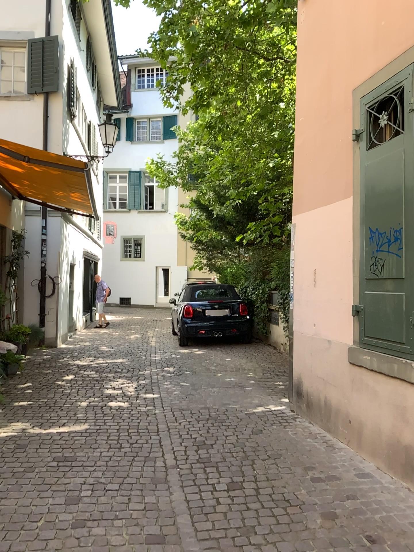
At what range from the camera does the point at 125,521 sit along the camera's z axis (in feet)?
9.00

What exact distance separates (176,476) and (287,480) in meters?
0.80

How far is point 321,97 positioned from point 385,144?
1359 millimetres

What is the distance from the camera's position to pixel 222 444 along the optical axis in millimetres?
4043

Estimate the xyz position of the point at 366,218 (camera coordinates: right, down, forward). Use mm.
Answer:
(1271, -453, 3689)

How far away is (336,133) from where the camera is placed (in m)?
4.29

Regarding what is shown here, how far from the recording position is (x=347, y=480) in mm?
3275

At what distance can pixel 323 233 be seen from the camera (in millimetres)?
4520

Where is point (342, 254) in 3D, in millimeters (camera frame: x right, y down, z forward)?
(1211, -179, 4133)

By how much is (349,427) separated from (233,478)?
1201 mm

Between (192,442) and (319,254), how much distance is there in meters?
2.17

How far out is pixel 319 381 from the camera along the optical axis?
455 cm

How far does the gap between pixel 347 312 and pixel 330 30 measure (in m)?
2.77

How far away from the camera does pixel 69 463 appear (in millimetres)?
3533

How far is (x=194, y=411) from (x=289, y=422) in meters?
1.02

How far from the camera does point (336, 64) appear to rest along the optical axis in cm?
432

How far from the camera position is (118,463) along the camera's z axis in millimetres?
3578

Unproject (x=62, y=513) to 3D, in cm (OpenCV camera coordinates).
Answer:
(-88, 145, 280)
